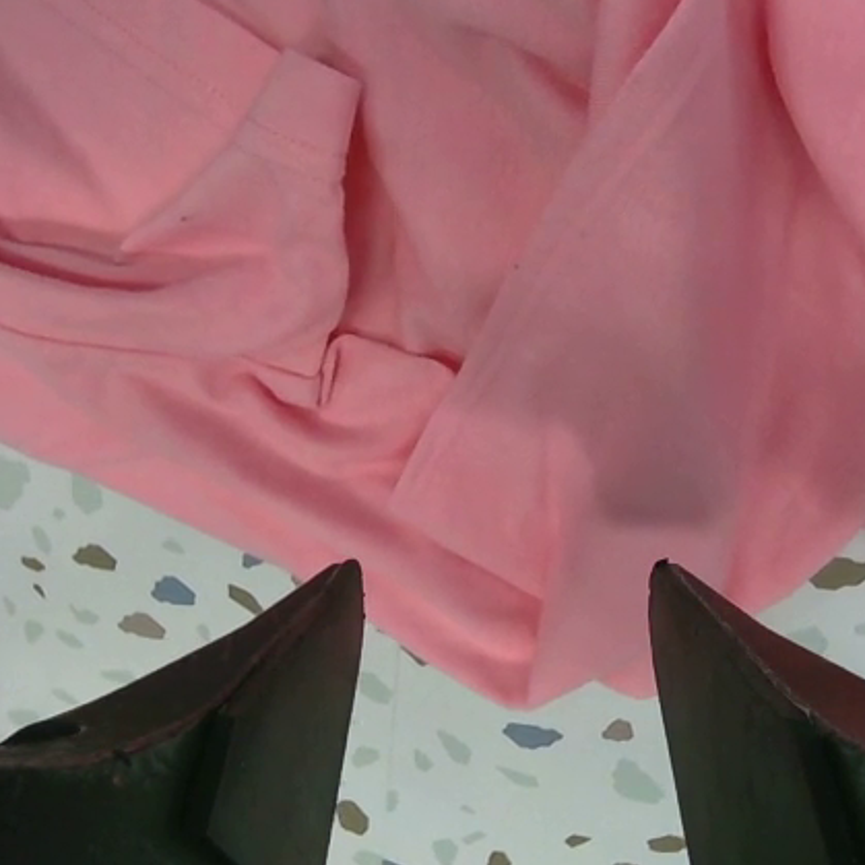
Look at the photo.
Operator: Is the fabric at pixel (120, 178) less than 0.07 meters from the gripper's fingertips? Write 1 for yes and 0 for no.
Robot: 0
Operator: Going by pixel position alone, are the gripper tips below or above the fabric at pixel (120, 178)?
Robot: below
